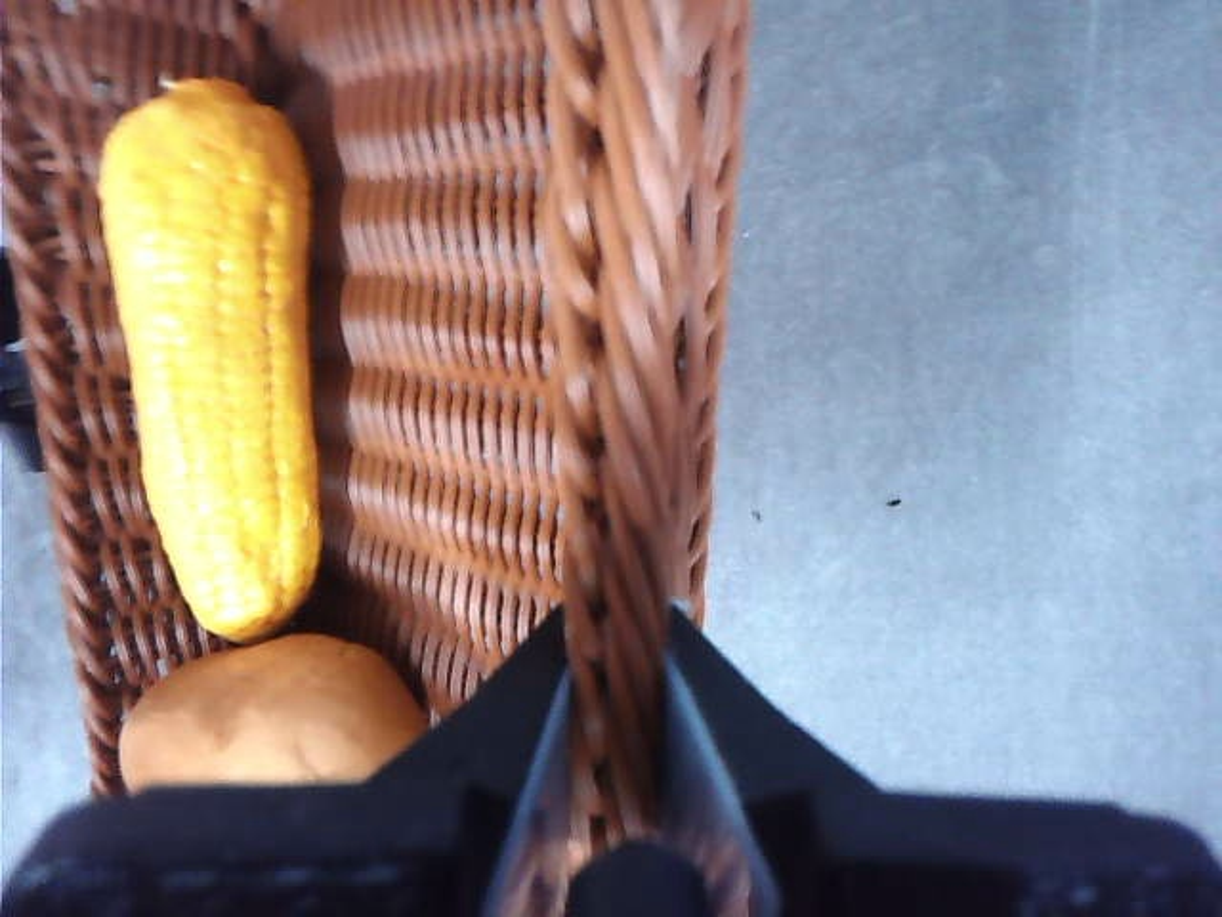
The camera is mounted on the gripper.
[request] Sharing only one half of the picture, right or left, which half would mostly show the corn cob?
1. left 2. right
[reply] 1.
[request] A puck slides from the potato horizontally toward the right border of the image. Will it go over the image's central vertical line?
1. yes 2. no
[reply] 1.
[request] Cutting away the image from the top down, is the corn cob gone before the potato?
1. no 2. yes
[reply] 2.
